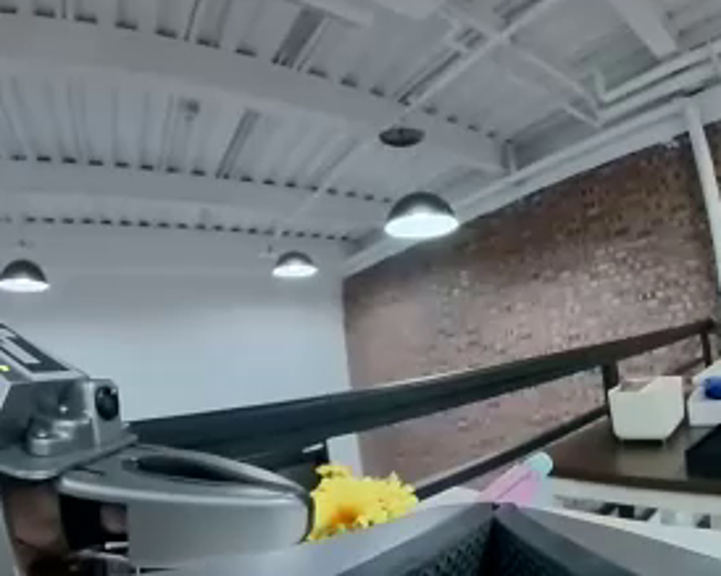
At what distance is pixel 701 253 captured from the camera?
196.6 centimetres

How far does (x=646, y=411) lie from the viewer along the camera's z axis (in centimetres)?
76.6

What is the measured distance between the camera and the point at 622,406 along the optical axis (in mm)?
811

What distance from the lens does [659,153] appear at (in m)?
2.260

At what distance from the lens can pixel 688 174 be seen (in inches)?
81.11

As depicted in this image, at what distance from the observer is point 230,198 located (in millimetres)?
4103
